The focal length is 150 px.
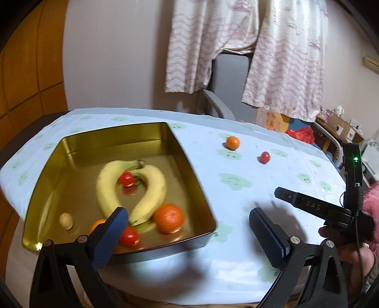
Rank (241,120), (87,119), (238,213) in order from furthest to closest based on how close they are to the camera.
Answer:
(241,120) → (87,119) → (238,213)

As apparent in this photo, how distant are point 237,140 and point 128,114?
1.302 feet

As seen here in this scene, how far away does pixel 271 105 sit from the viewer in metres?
0.918

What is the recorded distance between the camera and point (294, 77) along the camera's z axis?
779 millimetres

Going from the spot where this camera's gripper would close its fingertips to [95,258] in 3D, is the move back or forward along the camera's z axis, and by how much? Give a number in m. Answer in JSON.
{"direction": "back", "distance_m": 0.076}

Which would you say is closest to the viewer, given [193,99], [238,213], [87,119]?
[238,213]

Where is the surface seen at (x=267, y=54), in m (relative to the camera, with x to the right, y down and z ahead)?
(0.589, -0.826, 0.715)

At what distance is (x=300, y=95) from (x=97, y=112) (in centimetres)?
150.5

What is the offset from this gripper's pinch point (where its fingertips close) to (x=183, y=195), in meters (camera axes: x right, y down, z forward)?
(-0.008, 0.016, 0.114)

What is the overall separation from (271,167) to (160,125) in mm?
304

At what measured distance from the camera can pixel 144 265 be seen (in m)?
0.147

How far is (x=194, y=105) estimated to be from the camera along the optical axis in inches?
50.71

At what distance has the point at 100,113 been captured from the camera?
499 mm

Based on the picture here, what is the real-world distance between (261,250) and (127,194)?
0.776ft

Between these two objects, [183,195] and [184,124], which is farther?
[184,124]

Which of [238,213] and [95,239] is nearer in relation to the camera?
[95,239]

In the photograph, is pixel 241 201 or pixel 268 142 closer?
pixel 241 201

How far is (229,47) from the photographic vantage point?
785mm

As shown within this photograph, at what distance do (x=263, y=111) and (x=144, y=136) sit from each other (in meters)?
0.591

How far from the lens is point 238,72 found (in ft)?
2.847

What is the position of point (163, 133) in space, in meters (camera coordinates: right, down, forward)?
(-0.060, -0.079, 0.352)

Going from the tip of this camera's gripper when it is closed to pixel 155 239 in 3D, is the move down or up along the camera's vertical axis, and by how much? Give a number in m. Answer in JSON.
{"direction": "down", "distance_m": 0.067}

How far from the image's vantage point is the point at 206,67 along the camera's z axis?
2.876ft

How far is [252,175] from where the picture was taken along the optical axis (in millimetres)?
307

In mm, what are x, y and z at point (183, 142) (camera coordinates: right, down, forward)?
(-12, -60, 379)

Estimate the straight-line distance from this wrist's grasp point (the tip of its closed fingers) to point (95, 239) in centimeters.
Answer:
8.6

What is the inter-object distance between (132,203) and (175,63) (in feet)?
3.368
